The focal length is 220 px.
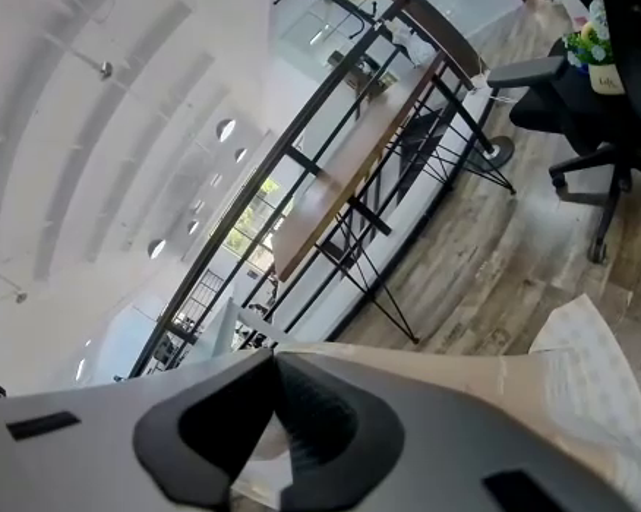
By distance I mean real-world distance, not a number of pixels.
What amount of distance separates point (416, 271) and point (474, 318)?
44.8 centimetres

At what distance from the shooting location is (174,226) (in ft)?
18.105

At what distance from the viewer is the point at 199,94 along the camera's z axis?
367.0 centimetres

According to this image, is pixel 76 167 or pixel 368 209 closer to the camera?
pixel 368 209

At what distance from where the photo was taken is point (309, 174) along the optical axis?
1218 mm

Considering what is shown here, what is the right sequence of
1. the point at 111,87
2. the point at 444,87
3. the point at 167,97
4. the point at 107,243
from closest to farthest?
the point at 444,87 < the point at 111,87 < the point at 167,97 < the point at 107,243

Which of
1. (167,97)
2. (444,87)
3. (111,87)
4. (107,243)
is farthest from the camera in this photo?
(107,243)

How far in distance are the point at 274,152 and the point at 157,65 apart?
11.799 ft

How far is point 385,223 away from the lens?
1530 millimetres

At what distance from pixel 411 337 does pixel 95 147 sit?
4536 mm

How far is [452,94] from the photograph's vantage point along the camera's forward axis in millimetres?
948

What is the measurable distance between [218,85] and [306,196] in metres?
5.280

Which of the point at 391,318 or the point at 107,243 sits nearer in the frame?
the point at 391,318

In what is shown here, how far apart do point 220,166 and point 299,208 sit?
6.024m

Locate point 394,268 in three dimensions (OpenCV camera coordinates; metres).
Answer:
(0.459, 0.078, 1.380)

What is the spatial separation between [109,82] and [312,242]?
384.9cm

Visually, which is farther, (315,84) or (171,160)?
(171,160)

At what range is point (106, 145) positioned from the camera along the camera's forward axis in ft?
7.547

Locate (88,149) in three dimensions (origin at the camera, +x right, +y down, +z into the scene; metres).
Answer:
(-3.513, -1.660, 2.026)

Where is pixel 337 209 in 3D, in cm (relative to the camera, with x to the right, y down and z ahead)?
(5.0, -13.0, 62.5)

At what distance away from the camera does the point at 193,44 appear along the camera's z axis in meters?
2.549

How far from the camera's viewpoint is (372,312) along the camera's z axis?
4.323ft

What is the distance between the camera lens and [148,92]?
2455 mm
